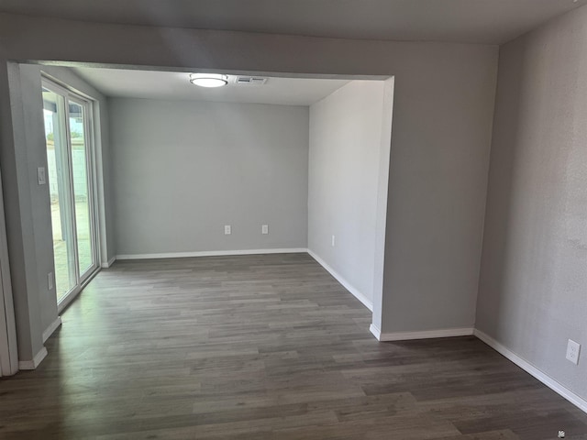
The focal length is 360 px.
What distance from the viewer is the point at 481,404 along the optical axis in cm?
213

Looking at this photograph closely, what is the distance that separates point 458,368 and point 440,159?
152 cm

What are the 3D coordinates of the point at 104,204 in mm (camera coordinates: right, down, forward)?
(-2449, -196, 4668)

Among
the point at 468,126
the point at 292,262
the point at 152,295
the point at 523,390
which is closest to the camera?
the point at 523,390

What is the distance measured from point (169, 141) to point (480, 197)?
4084 mm

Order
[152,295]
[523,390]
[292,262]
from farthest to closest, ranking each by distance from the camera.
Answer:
[292,262]
[152,295]
[523,390]

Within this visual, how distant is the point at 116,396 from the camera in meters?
2.16

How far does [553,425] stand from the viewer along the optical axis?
6.44 ft

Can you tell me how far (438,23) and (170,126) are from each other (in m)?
3.90

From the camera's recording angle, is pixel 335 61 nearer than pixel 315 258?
Yes

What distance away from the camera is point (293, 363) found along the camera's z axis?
255 centimetres

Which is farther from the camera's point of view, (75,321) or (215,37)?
(75,321)

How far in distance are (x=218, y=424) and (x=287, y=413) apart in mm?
381

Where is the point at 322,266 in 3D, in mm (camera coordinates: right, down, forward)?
(399, 640, 4988)

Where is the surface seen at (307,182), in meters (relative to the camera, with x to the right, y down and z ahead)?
(0.22, -0.58, 5.65)

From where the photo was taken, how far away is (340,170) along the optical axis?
4.30 metres

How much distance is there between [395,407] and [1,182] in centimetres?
274

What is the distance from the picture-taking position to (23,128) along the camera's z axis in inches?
94.1

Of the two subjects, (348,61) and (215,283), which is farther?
(215,283)

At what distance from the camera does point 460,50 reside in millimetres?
2654

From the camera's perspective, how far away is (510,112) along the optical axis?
8.48 ft

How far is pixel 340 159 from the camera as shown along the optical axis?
4.30 meters

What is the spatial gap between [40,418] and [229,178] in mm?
3847
